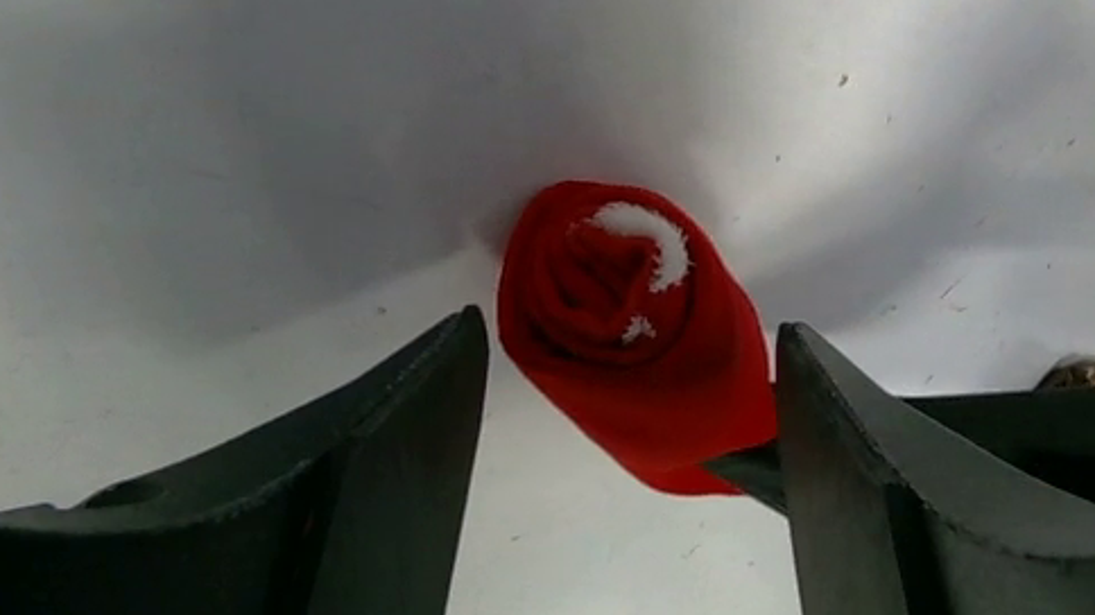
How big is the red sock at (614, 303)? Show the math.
Real size ≈ 6.7 cm
Endpoints: (523, 212), (755, 444)
Apparent size = sqrt((755 - 523)^2 + (444 - 212)^2) = 328 px
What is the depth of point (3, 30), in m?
0.105
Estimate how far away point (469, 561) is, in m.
0.230
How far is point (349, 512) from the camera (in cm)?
8.7
